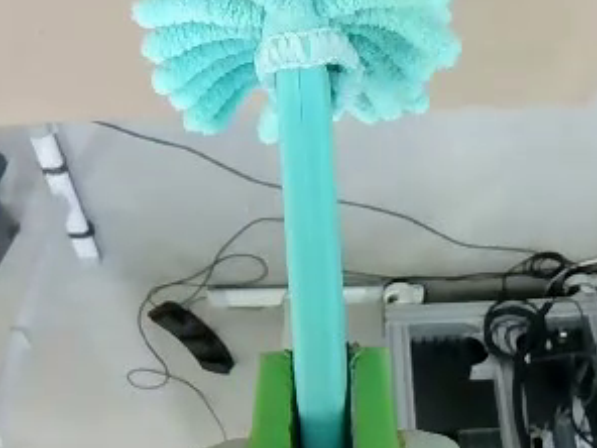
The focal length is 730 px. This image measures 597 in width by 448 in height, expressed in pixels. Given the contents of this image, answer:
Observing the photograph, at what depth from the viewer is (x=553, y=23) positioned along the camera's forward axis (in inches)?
17.28

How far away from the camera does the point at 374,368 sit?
0.13m

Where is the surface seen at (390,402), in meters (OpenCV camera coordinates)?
(0.016, 0.031, 0.124)

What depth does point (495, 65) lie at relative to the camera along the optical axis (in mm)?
464

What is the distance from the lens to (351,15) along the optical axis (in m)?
0.13

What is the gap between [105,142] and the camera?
1648 millimetres

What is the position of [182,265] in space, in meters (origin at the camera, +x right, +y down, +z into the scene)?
(-0.310, 0.112, 1.945)

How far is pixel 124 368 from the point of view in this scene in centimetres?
233.5

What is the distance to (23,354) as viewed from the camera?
1469 mm

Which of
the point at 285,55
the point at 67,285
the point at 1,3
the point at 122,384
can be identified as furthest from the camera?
the point at 122,384

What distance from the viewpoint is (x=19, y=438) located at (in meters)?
2.82

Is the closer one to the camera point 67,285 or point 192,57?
point 192,57

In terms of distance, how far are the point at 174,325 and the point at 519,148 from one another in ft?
3.59

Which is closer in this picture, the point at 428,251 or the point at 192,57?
the point at 192,57

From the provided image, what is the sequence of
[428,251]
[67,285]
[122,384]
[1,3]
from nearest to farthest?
[1,3]
[428,251]
[67,285]
[122,384]

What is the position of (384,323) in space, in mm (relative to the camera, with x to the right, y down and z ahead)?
(219, 255, 1848)

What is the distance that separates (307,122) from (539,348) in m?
1.77

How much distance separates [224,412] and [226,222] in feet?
3.15

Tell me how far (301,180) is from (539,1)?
35.9cm

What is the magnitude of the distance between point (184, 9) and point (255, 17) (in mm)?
14

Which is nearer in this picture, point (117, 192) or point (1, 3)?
point (1, 3)

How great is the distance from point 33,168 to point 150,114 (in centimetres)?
134.8

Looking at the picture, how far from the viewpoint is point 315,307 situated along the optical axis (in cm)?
12.8
